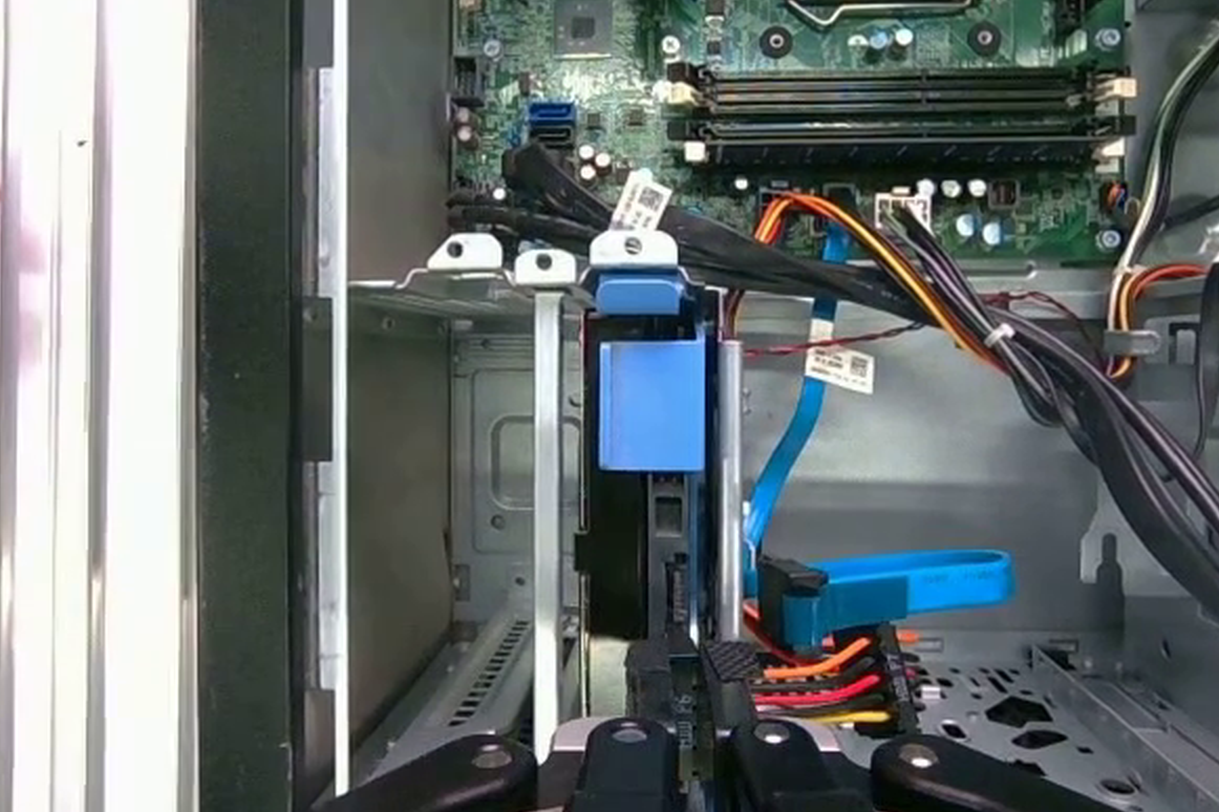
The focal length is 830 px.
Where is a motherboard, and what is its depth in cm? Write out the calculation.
Position in the image: (869, 24)
Opposite edges: (456, 54), (1125, 54)
Apparent size = 1125 − 456 = 669 px
Physical size ≈ 24.6 cm
Distance from the camera = focal length × physical size ÷ apparent size = 830 × 24.6 ÷ 669 = 30.5 cm
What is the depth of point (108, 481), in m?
0.347
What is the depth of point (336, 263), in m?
0.163
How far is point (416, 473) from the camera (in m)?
0.280
